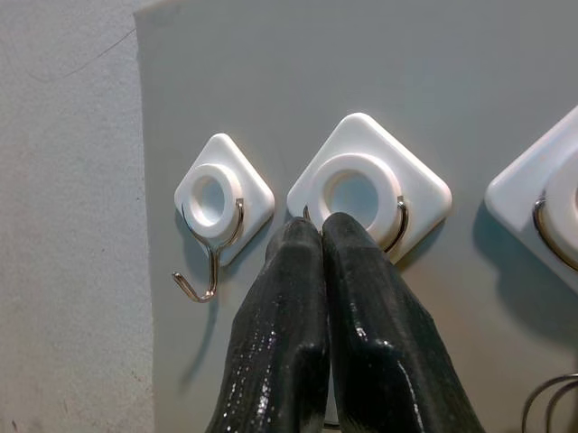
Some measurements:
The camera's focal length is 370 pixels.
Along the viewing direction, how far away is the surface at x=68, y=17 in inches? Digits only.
9.1
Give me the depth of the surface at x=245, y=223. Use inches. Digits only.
5.9
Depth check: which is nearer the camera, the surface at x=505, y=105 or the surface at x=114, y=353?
surface at x=505, y=105
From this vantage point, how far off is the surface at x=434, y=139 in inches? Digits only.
4.4
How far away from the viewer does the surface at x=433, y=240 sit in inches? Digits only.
4.4
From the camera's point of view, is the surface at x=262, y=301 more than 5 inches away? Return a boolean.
false
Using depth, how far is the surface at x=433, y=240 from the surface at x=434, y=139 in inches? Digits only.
1.2
